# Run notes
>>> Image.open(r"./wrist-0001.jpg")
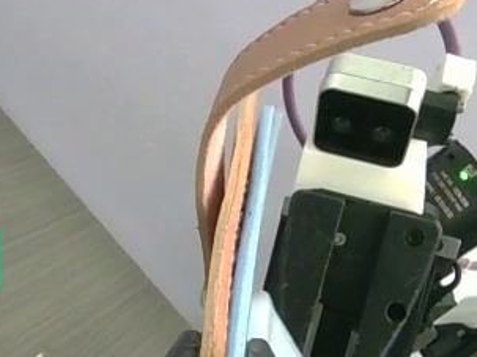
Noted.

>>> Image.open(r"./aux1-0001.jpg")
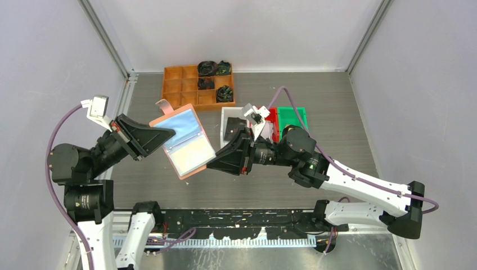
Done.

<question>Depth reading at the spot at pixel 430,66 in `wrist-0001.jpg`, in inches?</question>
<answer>32.8</answer>
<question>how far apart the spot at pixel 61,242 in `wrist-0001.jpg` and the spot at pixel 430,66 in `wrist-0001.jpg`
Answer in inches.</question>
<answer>20.4</answer>
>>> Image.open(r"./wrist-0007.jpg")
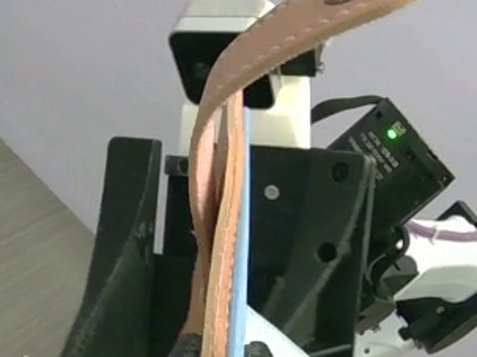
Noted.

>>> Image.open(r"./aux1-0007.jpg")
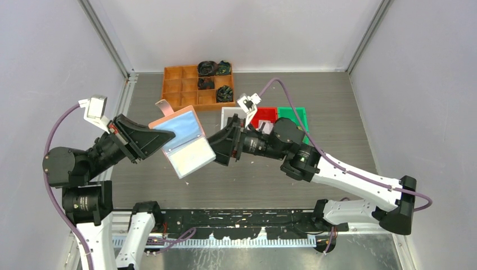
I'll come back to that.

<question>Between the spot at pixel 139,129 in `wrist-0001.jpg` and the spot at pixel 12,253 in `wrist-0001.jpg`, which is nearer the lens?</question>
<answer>spot at pixel 12,253 in `wrist-0001.jpg`</answer>
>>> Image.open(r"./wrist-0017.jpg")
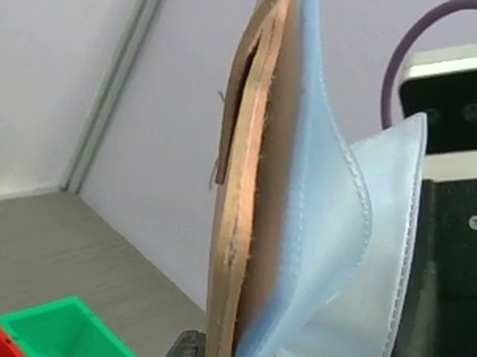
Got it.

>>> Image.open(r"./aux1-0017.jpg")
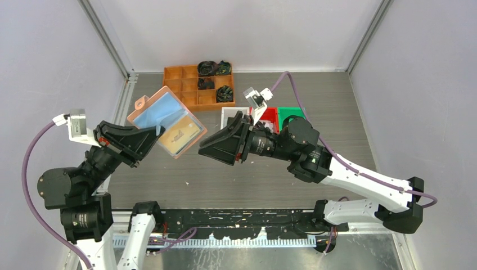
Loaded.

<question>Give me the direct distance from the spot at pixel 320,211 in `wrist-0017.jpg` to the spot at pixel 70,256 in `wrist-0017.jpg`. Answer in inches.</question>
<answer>37.4</answer>
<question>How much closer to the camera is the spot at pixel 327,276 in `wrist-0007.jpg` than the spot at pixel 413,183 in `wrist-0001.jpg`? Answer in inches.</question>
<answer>1.8</answer>
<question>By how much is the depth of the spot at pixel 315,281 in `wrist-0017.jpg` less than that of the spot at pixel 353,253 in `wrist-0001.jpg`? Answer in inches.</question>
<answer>6.5</answer>
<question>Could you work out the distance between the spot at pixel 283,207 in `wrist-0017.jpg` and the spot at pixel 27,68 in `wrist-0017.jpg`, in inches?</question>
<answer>37.4</answer>
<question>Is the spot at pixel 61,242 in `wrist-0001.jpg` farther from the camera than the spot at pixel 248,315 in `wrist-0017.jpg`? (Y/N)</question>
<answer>Y</answer>
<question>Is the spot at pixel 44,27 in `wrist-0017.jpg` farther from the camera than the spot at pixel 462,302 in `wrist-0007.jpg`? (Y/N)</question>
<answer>Y</answer>
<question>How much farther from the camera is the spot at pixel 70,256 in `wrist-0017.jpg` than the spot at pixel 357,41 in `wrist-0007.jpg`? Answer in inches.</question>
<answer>6.5</answer>
